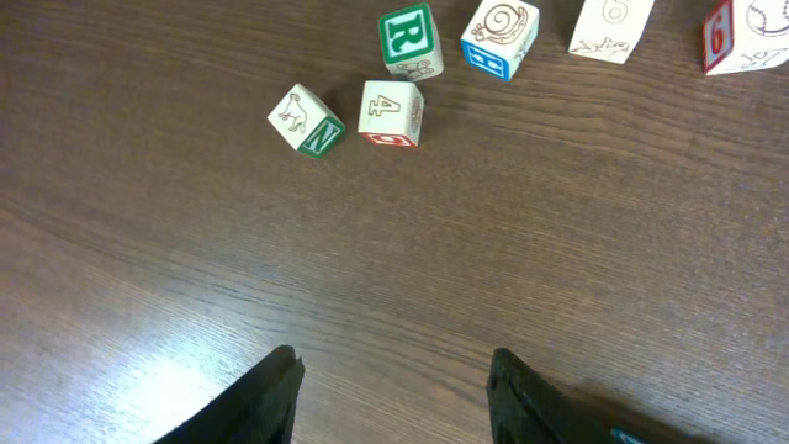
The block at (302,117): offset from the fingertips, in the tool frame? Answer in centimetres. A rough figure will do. left by 5cm / up by 3cm / forward by 18cm
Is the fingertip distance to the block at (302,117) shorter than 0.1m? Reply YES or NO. NO
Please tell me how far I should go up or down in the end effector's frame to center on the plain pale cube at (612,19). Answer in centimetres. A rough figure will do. up by 8cm
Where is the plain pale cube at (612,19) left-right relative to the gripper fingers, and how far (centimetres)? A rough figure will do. right by 11cm
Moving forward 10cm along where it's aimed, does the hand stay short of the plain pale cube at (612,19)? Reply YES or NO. YES
